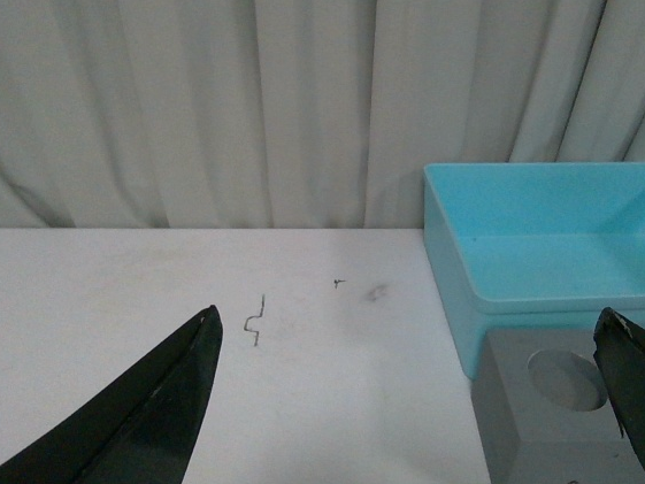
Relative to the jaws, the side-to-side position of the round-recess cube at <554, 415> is 4.4 in to the right.
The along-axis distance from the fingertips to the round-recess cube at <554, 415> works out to 4.1 in.
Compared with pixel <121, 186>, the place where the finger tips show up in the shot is lower.
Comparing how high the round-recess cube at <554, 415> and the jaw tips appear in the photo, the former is lower.
